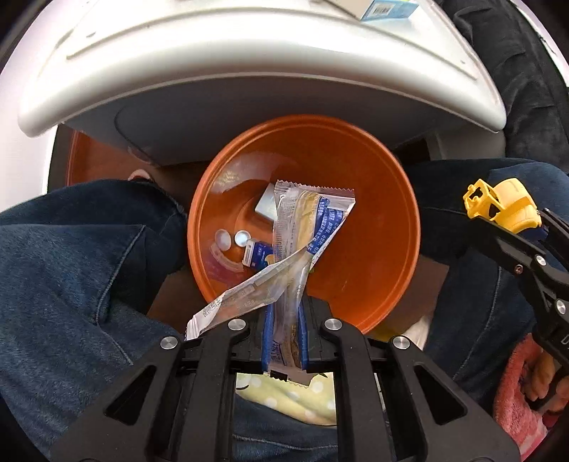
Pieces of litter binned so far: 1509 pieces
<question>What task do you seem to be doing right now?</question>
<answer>I seem to be dropping litter into a round container.</answer>
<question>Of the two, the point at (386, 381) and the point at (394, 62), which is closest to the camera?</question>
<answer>Of the point at (386, 381) and the point at (394, 62), the camera is closer to the point at (386, 381).</answer>
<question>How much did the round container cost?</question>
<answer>I can't tell its price from a photo.</answer>
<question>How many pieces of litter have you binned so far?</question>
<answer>I have binned 1509 pieces of litter so far.</answer>
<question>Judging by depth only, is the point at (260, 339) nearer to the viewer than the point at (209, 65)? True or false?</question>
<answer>True.</answer>
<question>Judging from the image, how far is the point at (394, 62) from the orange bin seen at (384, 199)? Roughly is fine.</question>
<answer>The distance separating the point at (394, 62) and the orange bin seen at (384, 199) is roughly 0.17 m.</answer>
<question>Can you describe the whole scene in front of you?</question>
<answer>I'm looking down at a round orange container with a few small items inside, while my gripper holds a crumpled clear wrapper over it. Dark blue denim is visible on both sides, and a white surface with a rounded edge runs across the top. Part of a black mechanism with a yellow piece shows at the right, near someone's fingers.</answer>
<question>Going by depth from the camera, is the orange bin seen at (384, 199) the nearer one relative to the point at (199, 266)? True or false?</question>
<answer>False.</answer>
